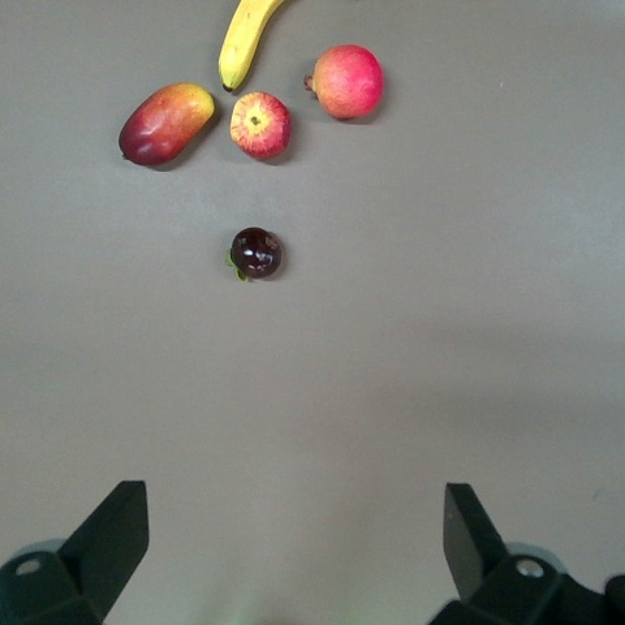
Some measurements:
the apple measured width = 6.7 centimeters
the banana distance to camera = 57.0 centimeters
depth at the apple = 55.2 centimeters
